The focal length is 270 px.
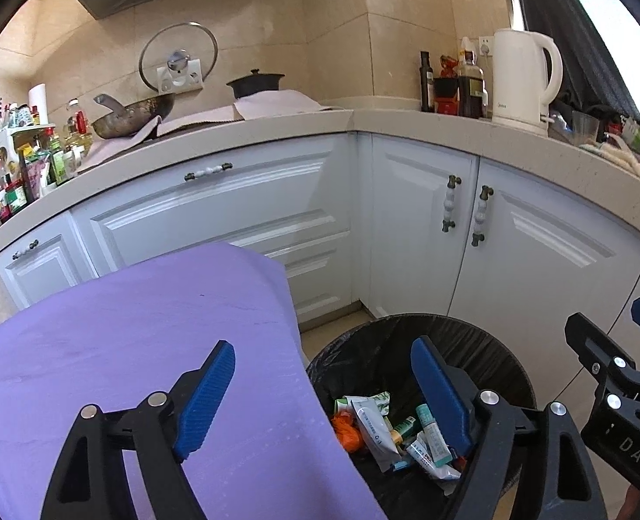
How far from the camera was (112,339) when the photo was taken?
22.4 centimetres

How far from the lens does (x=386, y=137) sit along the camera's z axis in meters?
0.598

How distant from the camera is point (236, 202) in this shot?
2.121 feet

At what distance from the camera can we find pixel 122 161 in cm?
45.3

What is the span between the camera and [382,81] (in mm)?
700

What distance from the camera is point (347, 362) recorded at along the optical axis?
32.6cm

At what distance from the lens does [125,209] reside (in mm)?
518

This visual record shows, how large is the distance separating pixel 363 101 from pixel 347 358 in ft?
2.599

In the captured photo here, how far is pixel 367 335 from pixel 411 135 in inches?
16.25

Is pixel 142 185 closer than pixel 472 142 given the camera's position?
No

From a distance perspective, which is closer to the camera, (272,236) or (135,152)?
(135,152)

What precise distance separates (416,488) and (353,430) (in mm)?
111

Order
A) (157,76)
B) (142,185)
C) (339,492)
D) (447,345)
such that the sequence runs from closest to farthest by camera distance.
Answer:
(339,492), (447,345), (142,185), (157,76)

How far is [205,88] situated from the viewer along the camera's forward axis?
87.4cm

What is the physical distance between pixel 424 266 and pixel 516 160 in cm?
36.3

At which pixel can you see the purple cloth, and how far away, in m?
(144, 330), 0.236 m

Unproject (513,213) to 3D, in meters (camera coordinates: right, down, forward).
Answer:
(0.322, -0.082, 0.359)

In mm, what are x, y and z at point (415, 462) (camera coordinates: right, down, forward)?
(116, 244, 241)
